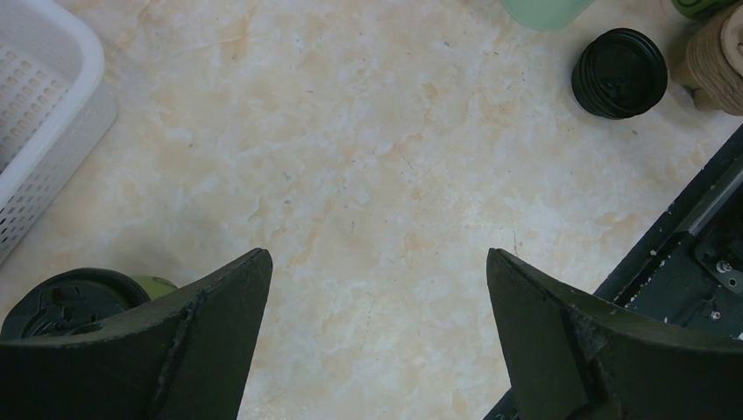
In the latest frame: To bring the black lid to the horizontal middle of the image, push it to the left.
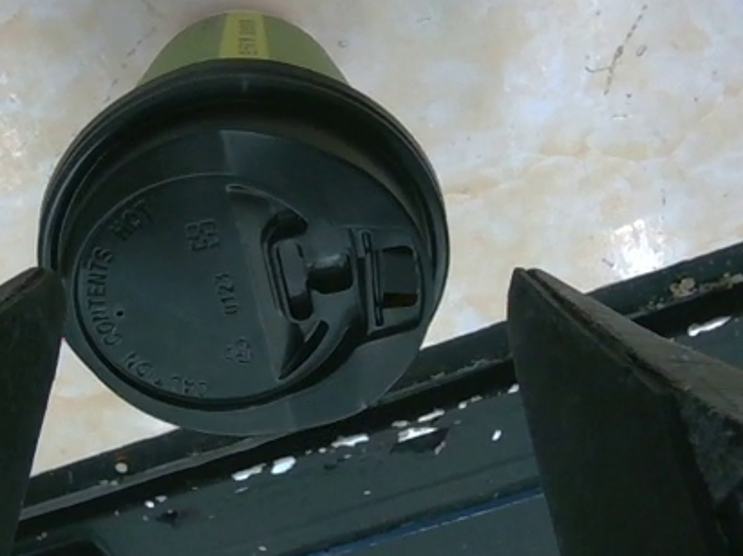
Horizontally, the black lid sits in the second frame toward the left.
